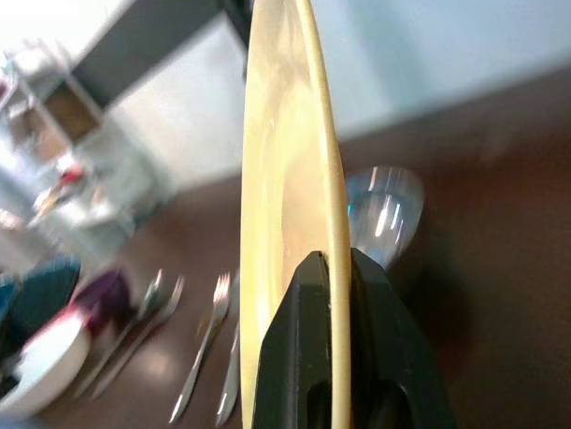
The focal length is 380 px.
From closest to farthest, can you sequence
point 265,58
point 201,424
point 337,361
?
point 337,361, point 265,58, point 201,424

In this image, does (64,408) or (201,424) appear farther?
(64,408)

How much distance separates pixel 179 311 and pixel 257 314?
0.399 m

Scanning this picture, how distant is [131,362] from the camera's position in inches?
20.92

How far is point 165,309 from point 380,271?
1.879 feet

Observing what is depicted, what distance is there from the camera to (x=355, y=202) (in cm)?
37.8

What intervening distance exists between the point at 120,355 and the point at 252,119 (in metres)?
0.495

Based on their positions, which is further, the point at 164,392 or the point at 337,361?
the point at 164,392

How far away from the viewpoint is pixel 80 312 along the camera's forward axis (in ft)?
2.109

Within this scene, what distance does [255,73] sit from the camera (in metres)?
0.195

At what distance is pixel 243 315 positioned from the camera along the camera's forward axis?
21.5cm

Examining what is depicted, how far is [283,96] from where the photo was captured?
17.5 cm

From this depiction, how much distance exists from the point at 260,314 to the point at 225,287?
1.143 ft

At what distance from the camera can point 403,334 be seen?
0.225 feet

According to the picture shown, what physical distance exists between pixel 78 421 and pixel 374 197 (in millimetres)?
465

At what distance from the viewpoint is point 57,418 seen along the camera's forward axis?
517 millimetres

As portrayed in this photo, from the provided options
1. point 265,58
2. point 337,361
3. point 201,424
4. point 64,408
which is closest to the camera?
point 337,361

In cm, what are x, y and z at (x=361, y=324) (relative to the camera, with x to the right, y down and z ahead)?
(1.4, 2.1, 7.1)

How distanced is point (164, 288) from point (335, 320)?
64.9cm

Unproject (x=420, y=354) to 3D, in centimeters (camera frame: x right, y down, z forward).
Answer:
(2.4, 2.4, 6.6)

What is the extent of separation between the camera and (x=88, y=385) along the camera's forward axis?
54.4cm

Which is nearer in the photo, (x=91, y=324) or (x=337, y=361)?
(x=337, y=361)

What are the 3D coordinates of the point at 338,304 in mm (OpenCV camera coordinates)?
(10, 17, 71)
